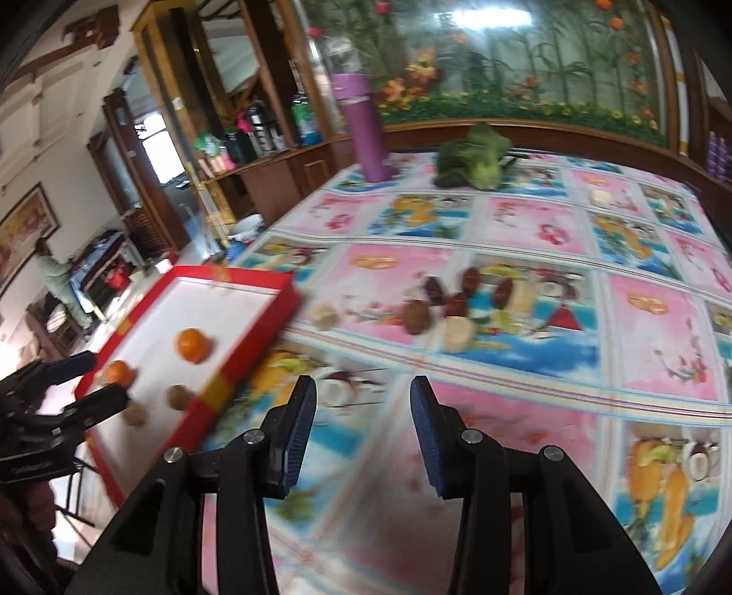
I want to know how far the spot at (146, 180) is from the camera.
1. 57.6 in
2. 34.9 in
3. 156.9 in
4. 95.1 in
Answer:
4
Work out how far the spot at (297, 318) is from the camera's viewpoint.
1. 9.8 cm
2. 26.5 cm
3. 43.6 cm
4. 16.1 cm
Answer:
2
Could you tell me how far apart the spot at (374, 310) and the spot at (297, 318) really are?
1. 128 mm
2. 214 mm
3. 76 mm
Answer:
3
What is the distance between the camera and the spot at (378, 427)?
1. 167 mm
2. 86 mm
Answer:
1
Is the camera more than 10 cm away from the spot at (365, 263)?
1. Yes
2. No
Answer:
1
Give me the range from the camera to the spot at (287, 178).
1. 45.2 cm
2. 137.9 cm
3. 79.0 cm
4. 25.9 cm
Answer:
2
